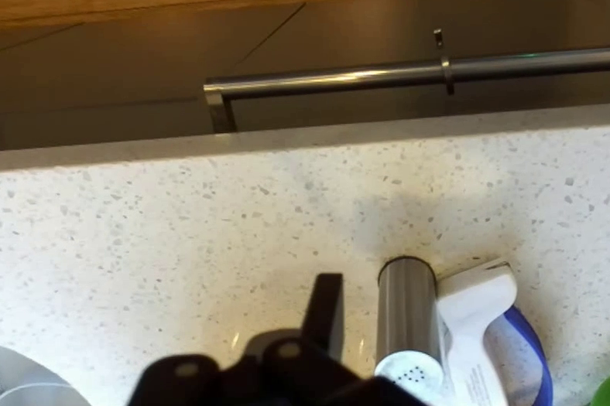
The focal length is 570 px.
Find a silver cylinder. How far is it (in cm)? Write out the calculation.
Location: (409, 312)
Edges: (378, 310), (436, 307)
Apparent span = sqrt((436 - 378)^2 + (310 - 307)^2) = 58 px
Real span ≈ 3.0 cm
Distance from the camera = focal length * real span / apparent span = 570 * 3.0 / 58 = 29.5 cm
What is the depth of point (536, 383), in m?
0.353
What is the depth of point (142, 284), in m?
0.334
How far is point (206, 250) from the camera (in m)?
0.322
